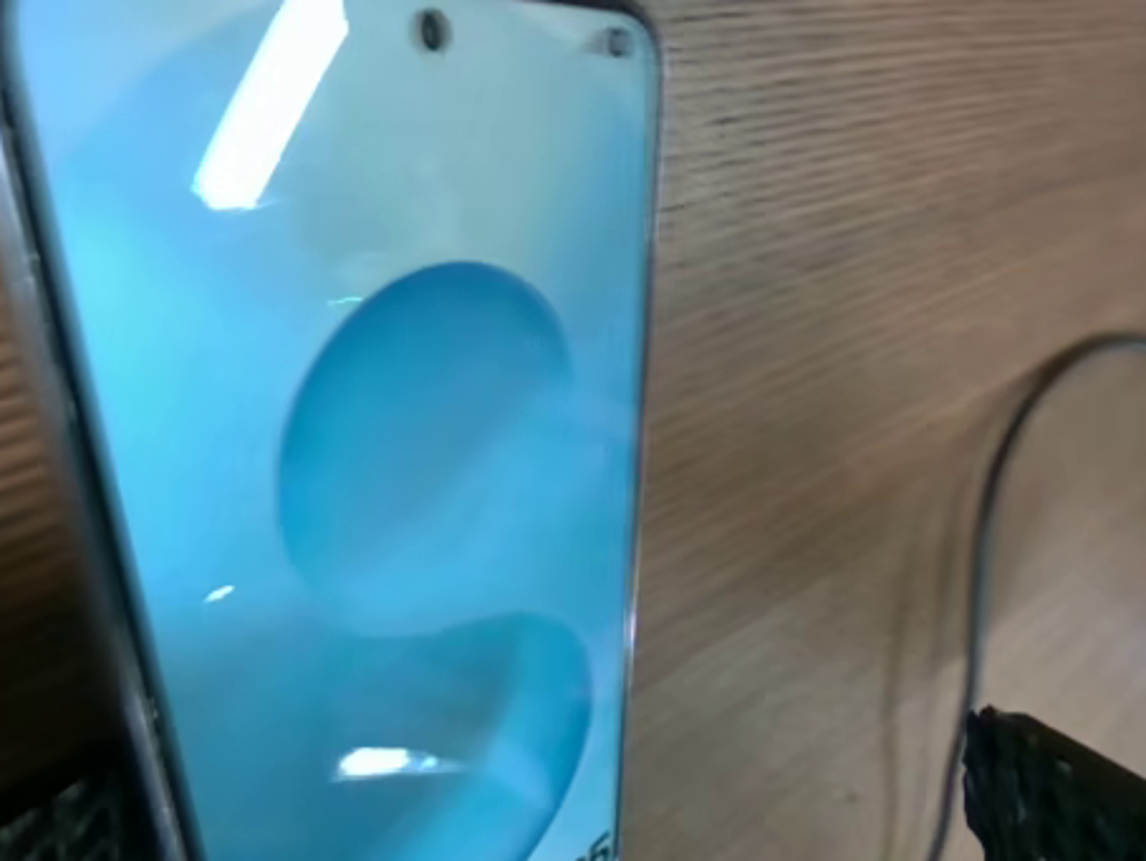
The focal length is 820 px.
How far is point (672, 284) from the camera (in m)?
0.121
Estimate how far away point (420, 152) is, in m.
0.082
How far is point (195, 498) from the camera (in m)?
0.078
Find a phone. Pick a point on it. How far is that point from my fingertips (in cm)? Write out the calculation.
Where the fingertips would meet: at (596, 746), depth: about 9.5 cm
Phone: at (319, 188), depth: about 7.6 cm
Ahead = object depth - fingertip depth = 7.6 - 9.5 = -1.9 cm
Right of the fingertips: about -2.6 cm
Down from the fingertips: about -5.9 cm
Distance = sqrt(ahead^2 + right^2 + down^2) = sqrt((-1.9)^2 + (-2.6)^2 + (-5.9)^2) = 6.7 cm
